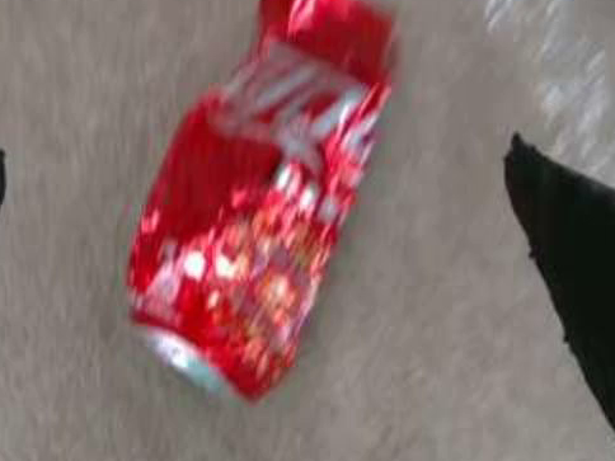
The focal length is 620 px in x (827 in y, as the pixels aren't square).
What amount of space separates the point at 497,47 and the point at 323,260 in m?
0.10

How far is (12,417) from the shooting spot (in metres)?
0.27

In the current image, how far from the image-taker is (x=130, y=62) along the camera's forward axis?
10.40 inches

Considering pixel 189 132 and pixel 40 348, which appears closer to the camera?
pixel 189 132

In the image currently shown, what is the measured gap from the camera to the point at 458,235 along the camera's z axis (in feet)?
0.85

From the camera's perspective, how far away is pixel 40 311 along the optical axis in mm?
266

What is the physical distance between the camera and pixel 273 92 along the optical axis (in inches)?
8.66

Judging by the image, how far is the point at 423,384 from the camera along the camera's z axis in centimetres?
25.9

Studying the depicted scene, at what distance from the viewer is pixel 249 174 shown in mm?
220

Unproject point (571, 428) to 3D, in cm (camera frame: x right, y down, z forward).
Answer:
(9.8, 5.6, 25.7)

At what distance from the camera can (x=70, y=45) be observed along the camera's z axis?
0.871 ft

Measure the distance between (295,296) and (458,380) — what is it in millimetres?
75

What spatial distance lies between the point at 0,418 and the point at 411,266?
0.19 meters

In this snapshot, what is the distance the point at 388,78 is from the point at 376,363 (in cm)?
8.6

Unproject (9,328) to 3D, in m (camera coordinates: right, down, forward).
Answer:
(-0.135, 0.034, 0.267)

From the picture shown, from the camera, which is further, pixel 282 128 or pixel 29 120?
pixel 29 120
